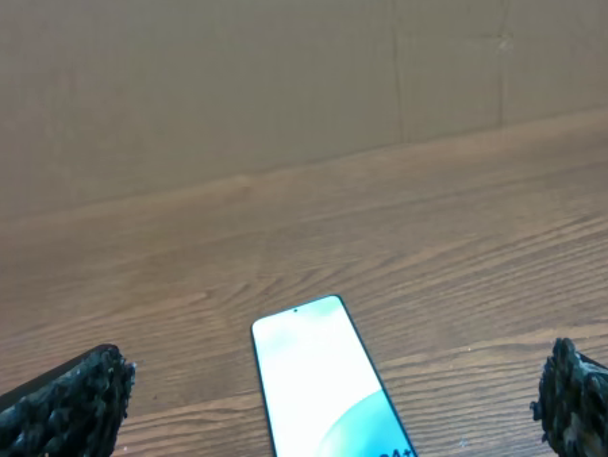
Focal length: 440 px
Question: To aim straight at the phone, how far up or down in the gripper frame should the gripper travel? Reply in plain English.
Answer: Target offset 0.154 meters down.

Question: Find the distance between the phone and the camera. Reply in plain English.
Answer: Somewhere near 0.269 meters.

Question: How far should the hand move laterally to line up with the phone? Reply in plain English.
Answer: Looks like 0.006 meters left.

